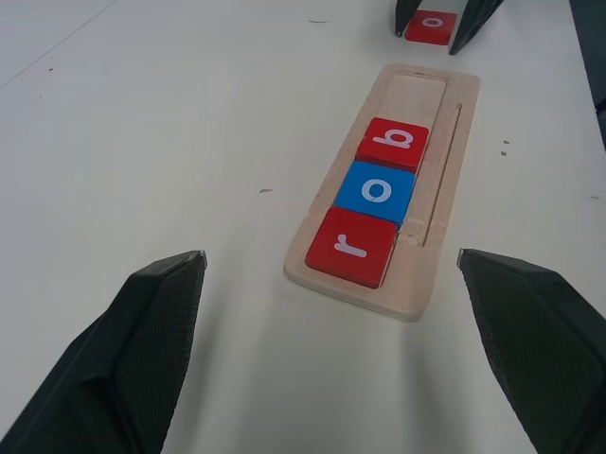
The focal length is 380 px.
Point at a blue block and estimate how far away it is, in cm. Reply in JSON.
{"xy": [377, 191], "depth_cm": 17.4}
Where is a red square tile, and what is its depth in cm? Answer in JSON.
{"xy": [352, 245], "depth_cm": 15.6}
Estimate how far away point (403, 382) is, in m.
0.14
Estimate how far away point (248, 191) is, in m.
0.20
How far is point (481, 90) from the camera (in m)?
0.24
